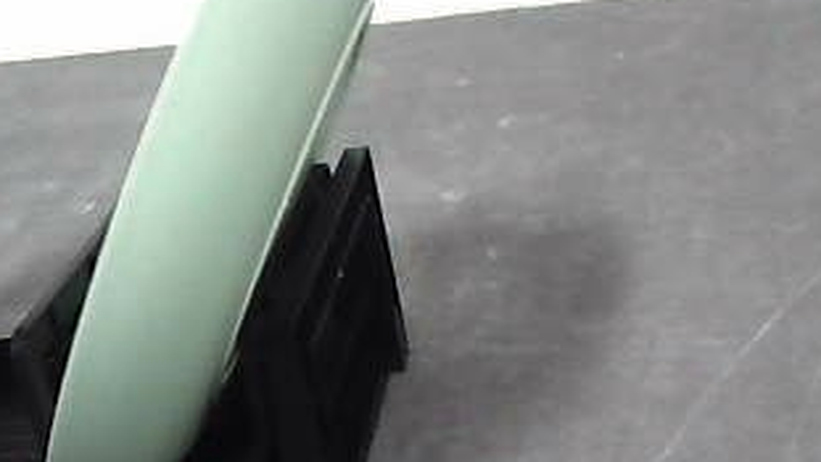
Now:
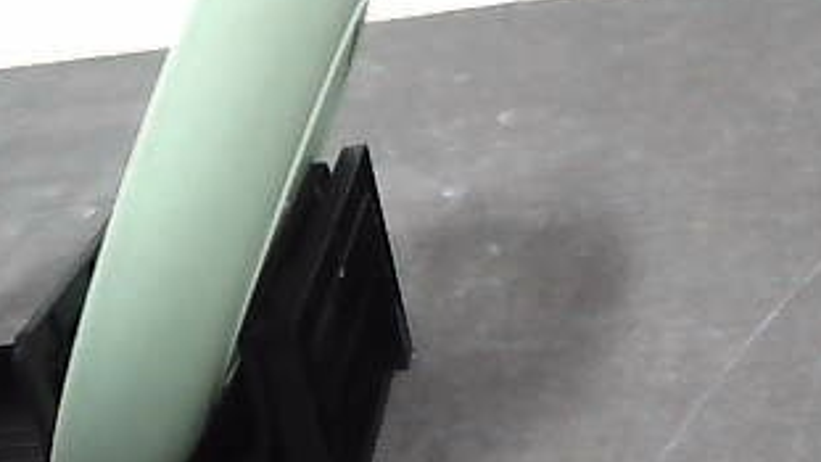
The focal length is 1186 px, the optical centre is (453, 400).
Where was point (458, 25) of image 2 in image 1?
[459, 29]
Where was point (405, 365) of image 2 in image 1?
[401, 367]
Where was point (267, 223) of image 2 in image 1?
[269, 222]
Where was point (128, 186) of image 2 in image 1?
[131, 183]
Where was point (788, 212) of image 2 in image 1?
[786, 223]
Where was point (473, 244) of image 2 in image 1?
[472, 248]
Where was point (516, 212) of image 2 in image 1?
[515, 217]
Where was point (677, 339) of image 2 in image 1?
[673, 346]
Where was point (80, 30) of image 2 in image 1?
[81, 26]
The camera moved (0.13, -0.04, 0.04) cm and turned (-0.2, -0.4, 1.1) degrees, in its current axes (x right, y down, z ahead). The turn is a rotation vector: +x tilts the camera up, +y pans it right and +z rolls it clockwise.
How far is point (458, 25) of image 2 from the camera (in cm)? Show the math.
In image 1: (459, 29)
Lens distortion: small
Without the rotation = (459, 29) rotated by (0.2, 0.4, -1.1) degrees = (460, 24)
Shift in x = 460 - 458 = 2 px, too small to triangulate
Depth by eye ~ 71.8 cm
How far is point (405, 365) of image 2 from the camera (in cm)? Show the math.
In image 1: (401, 367)
Lens distortion: small
Without the rotation = (401, 367) rotated by (0.2, 0.4, -1.1) degrees = (409, 364)
Shift in x = 409 - 405 = 4 px, too small to triangulate
Depth by eye ~ 40.9 cm
